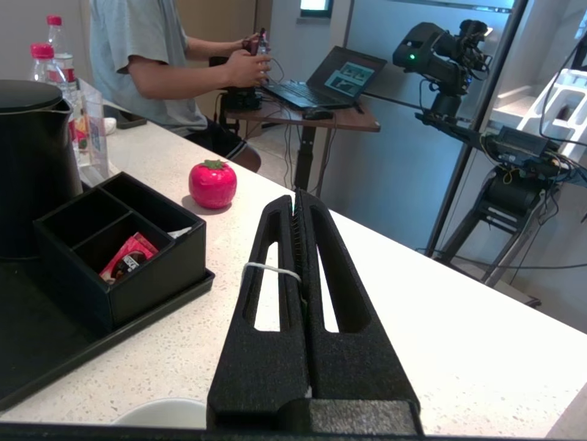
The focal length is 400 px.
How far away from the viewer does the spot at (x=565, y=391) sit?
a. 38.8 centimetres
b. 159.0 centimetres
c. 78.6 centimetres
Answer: a
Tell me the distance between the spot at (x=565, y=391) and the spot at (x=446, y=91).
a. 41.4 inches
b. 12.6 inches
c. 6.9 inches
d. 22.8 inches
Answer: a
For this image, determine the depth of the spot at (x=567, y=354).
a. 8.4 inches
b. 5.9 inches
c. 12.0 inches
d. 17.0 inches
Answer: d
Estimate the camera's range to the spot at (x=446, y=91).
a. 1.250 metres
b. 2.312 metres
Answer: a
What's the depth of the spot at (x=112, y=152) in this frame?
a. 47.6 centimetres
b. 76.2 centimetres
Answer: b
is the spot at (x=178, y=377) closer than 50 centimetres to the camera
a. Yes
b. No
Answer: a
